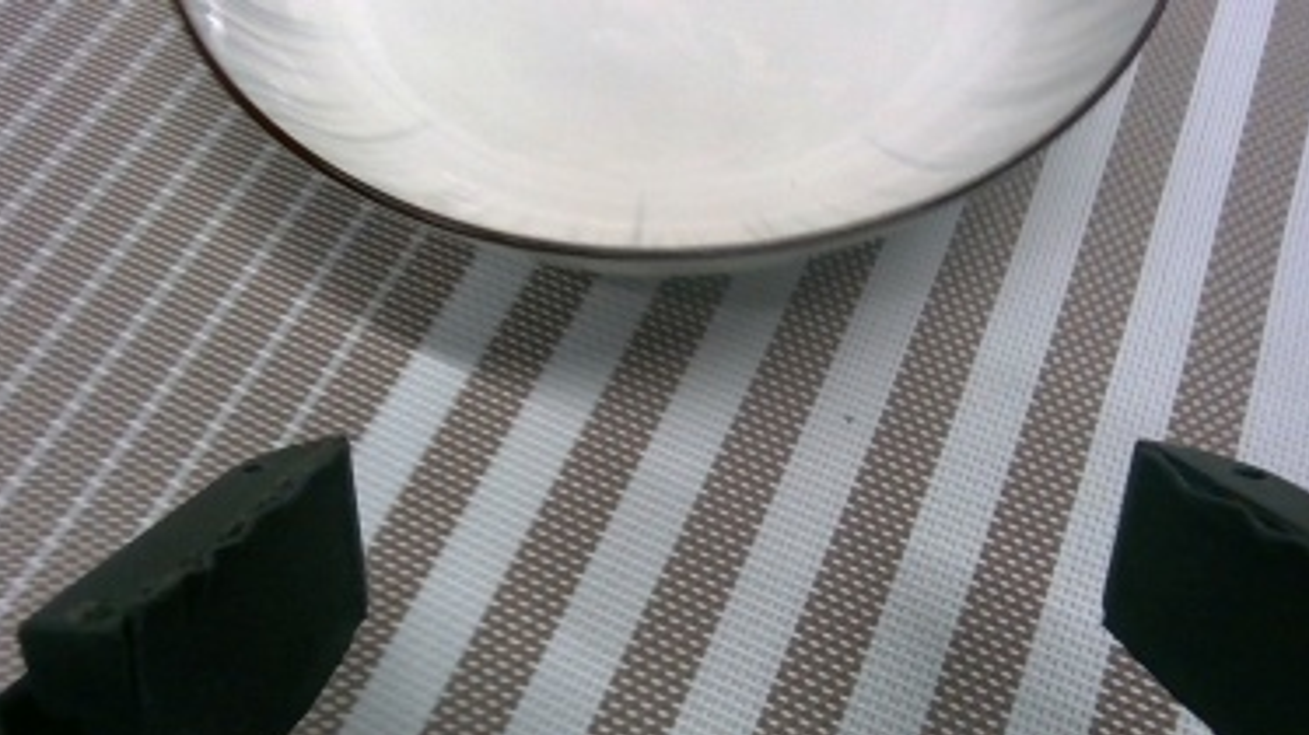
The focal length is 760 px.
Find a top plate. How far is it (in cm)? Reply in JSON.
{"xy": [624, 131], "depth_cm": 14.4}
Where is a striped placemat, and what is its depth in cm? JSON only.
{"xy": [740, 491], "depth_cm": 12.6}
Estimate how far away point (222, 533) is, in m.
0.06
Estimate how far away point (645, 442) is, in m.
0.13
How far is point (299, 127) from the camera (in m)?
0.12
